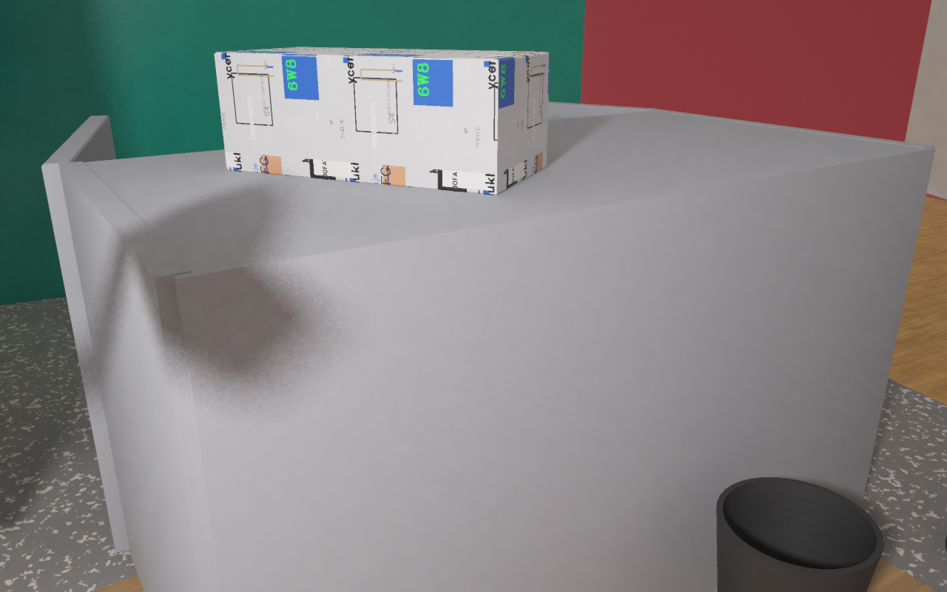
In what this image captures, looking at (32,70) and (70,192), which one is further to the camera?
(32,70)

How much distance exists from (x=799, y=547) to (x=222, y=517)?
0.300 m

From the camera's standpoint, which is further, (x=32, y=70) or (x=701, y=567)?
(x=32, y=70)

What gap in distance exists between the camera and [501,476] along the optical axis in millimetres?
332

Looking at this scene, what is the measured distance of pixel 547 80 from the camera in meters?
0.379

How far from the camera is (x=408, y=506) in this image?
0.307m

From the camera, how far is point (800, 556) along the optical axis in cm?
40.6

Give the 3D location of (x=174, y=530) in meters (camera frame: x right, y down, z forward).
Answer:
(-0.116, 0.091, 0.299)

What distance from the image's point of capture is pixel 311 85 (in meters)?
0.354

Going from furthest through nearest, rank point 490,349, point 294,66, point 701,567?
point 701,567 > point 294,66 > point 490,349

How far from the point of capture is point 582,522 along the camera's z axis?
0.372 metres

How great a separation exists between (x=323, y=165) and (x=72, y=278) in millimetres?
172

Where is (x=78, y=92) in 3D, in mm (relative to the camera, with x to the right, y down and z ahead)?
(-452, -233, 882)

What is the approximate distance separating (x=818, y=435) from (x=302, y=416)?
13.64 inches

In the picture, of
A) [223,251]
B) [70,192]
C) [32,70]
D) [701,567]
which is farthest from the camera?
[32,70]

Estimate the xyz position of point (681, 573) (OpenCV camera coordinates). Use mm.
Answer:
(117, 156, 435)

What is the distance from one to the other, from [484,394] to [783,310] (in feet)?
0.639

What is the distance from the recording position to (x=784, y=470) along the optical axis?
1.529 feet

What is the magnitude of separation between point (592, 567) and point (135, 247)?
0.264 metres

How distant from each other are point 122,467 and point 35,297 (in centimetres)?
61.2

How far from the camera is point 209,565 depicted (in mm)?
269

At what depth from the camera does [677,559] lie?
1.407 feet
